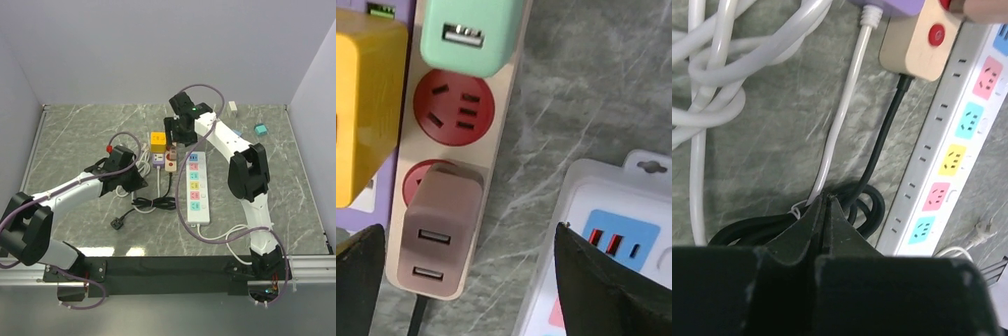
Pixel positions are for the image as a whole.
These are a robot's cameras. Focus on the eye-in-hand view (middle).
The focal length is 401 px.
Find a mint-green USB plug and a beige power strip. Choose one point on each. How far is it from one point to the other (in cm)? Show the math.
Mint-green USB plug: pixel (472, 1), depth ≈ 11.2 cm
Beige power strip: pixel (454, 126), depth ≈ 18.2 cm
Offset in the image plane ≈ 2.7 cm
Depth offset = 18.2 - 11.2 = 7.0 cm
Total distance = sqrt(offset in the image plane^2 + depth offset^2) = sqrt(2.7^2 + 7.0^2) = 7.5 cm
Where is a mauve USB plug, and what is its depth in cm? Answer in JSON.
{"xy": [441, 232], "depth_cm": 15.1}
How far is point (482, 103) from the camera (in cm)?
17.6
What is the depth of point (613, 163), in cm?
20.9
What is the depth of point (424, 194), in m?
0.16
